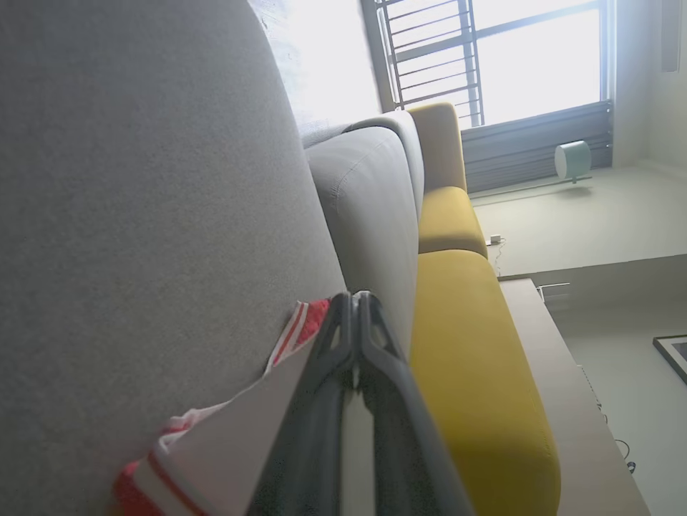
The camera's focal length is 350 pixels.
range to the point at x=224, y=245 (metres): 0.21
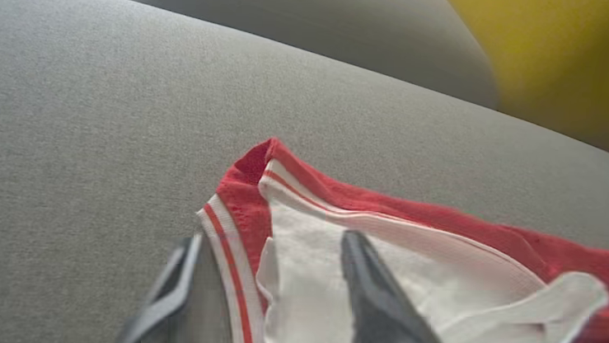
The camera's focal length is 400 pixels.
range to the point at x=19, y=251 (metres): 0.14
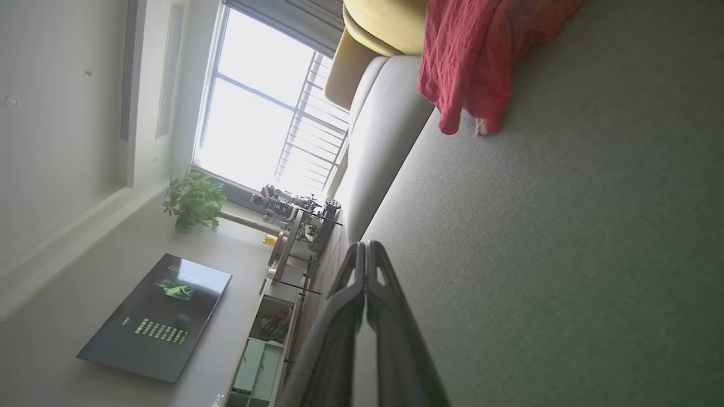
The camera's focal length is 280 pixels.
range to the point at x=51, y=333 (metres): 2.11
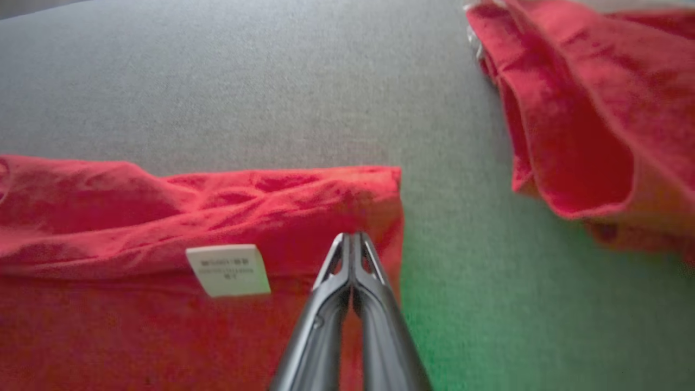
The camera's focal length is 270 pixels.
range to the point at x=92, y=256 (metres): 0.12
